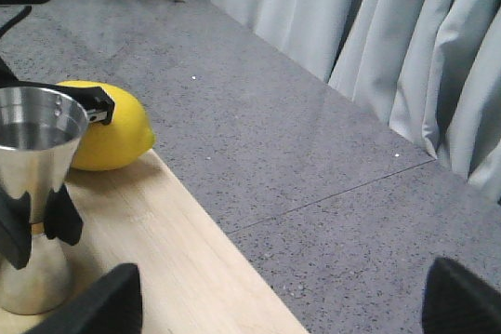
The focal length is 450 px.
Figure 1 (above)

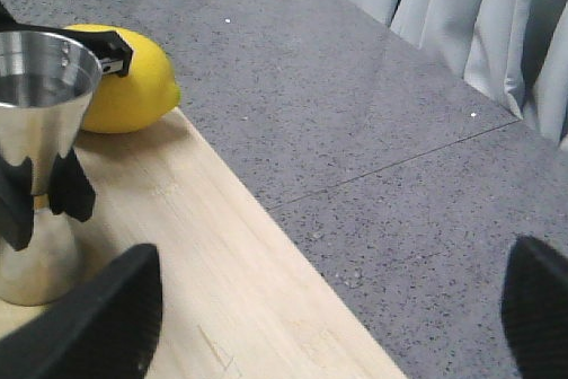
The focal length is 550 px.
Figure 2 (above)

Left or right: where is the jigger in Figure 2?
Left

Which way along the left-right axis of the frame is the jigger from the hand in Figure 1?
Left

